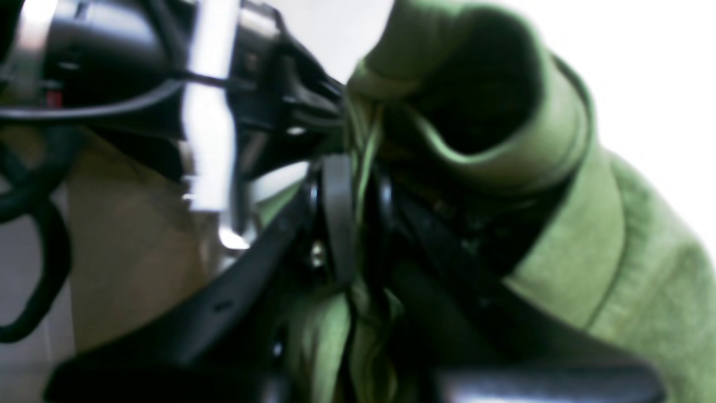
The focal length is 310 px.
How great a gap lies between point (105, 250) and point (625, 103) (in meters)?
1.514

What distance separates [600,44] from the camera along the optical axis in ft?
0.585

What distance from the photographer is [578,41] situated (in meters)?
0.181

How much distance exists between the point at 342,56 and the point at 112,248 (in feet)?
4.439

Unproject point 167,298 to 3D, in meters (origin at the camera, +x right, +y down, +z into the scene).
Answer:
(-0.681, 0.340, 1.081)

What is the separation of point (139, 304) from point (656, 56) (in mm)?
1400

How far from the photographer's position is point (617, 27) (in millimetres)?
178

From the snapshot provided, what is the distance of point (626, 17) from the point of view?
179 mm

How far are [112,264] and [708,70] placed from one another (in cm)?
151.4

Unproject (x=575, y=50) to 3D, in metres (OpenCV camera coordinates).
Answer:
(0.128, -0.090, 0.180)

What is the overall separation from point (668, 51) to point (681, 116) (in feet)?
0.133

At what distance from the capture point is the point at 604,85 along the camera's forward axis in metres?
0.173

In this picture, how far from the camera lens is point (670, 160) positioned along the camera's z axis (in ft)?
0.515

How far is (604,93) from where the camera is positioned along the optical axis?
0.172 metres

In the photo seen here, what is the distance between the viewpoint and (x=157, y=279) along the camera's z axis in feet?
3.612

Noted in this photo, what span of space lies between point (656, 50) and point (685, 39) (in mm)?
16

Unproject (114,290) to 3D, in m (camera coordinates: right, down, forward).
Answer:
(-0.899, 0.325, 1.113)

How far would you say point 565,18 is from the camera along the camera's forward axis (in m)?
0.186
